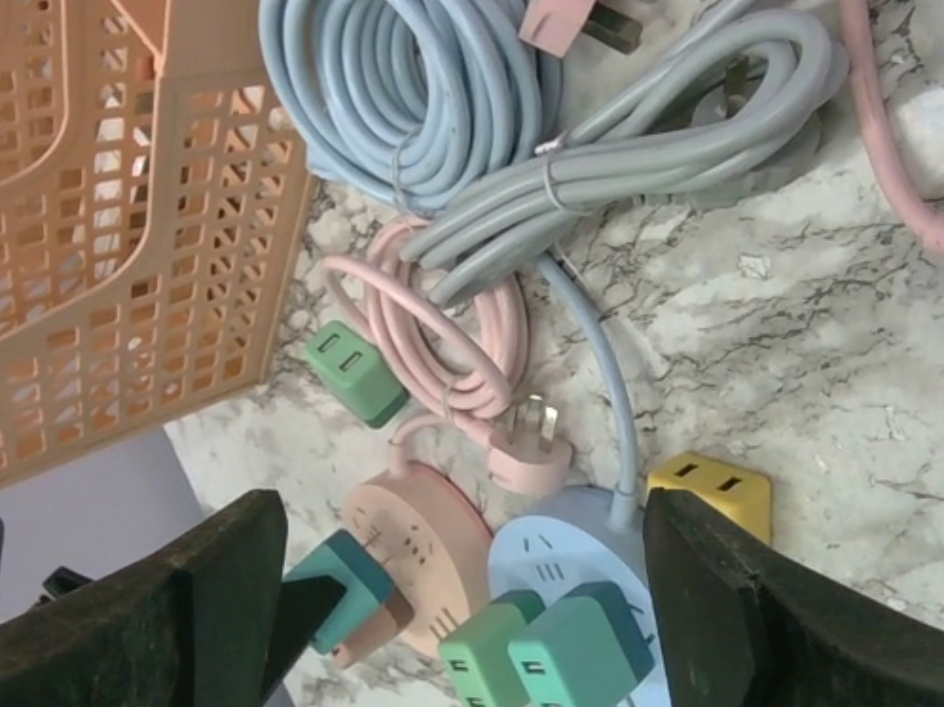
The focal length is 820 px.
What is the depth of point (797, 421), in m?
0.276
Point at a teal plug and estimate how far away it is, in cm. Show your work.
Pixel: (345, 361)
Opposite edges: (317, 333), (396, 412)
Span in pixels = sqrt((396 - 317)^2 + (412 - 333)^2) = 112 px
Physical span: about 5.6 cm
Distance = focal length * physical span / span in pixels = 820 * 5.6 / 112 = 41.0 cm
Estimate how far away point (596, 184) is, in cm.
23.9
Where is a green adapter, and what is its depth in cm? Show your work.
Pixel: (579, 654)
Opposite edges: (533, 700), (632, 615)
Span in pixels = sqrt((632 - 533)^2 + (700 - 615)^2) = 130 px
Physical span: about 5.1 cm
Distance = focal length * physical span / span in pixels = 820 * 5.1 / 130 = 32.2 cm
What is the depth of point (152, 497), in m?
0.753
